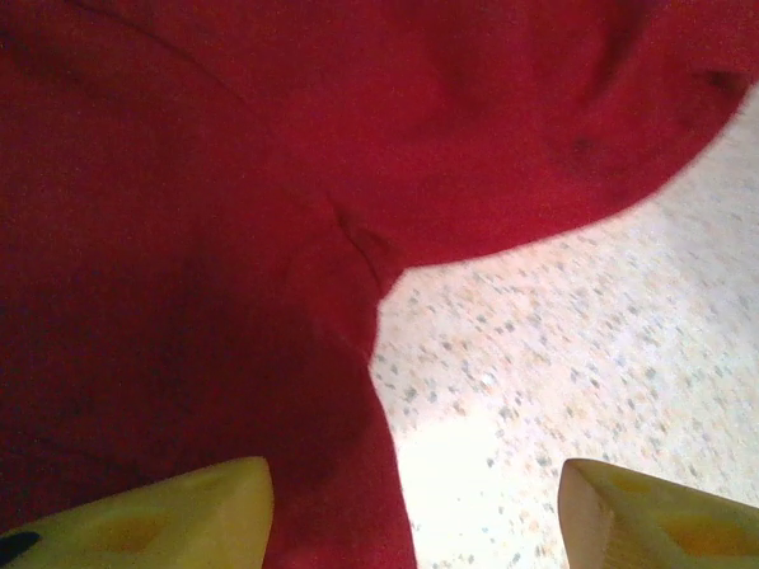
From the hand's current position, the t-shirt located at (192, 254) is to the left.
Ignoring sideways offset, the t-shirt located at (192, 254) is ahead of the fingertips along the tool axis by 36 millimetres.
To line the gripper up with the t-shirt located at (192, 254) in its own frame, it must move 32 millimetres up.
